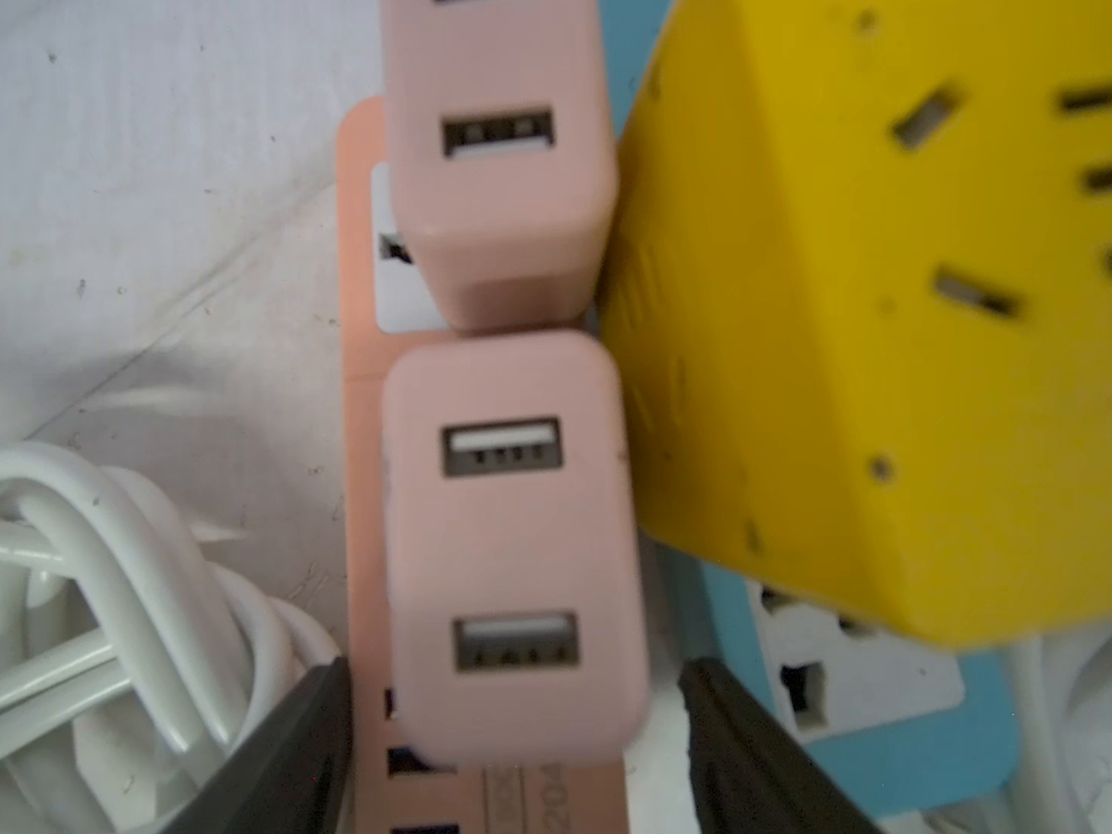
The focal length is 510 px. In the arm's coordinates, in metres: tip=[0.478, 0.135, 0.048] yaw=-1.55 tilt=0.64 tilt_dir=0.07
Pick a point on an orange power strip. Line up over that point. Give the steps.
Orange power strip: at (486, 816)
Spot straight below the gripper: (518, 646)
Error right in the image ≈ -0.004 m
Error up in the image ≈ -0.019 m
Image right, in the arm's axes = (cos(yaw), sin(yaw)) = (cos(-1.55), sin(-1.55)) = (0.021, -1.000)
Image up, in the arm's axes = (-sin(yaw), cos(yaw)) = (1.000, 0.021)
Move = error right × image right + error up × image up = -0.004 × (0.021, -1.000) + (-0.019) × (1.000, 0.021) = (-0.019, 0.004) m
New position = tip + move = (0.478, 0.135) + (-0.019, 0.004) = (0.459, 0.139) m
Length of the move = √((-0.019)² + 0.004²) = 0.019 m
Already lined up (within 0.02 m)? 0.019 < 0.02, so yes
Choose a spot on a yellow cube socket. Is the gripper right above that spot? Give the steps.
Yellow cube socket: at (929, 276)
Spot straight below the gripper: (518, 646)
Error right in the image ≈ 0.037 m
Error up in the image ≈ 0.050 m
Image right, in the arm's axes = (cos(yaw), sin(yaw)) = (cos(-1.55), sin(-1.55)) = (0.021, -1.000)
Image up, in the arm's axes = (-sin(yaw), cos(yaw)) = (1.000, 0.021)
Move = error right × image right + error up × image up = 0.037 × (0.021, -1.000) + 0.050 × (1.000, 0.021) = (0.051, -0.036) m
New position = tip + move = (0.478, 0.135) + (0.051, -0.036) = (0.529, 0.099) m
Length of the move = √(0.051² + (-0.036)²) = 0.062 m
Lined up (within 0.02 m)? 0.062 ≥ 0.02, so no
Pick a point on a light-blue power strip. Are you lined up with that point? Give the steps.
Light-blue power strip: at (934, 759)
Spot straight below the gripper: (518, 646)
Error right in the image ≈ 0.073 m
Error up in the image ≈ -0.009 m
Image right, in the arm's axes = (cos(yaw), sin(yaw)) = (cos(-1.55), sin(-1.55)) = (0.021, -1.000)
Image up, in the arm's axes = (-sin(yaw), cos(yaw)) = (1.000, 0.021)
Move = error right × image right + error up × image up = 0.073 × (0.021, -1.000) + (-0.009) × (1.000, 0.021) = (-0.007, -0.073) m
New position = tip + move = (0.478, 0.135) + (-0.007, -0.073) = (0.471, 0.062) m
Length of the move = √((-0.007)² + (-0.073)²) = 0.073 m
Lined up (within 0.02 m)? 0.073 ≥ 0.02, so no
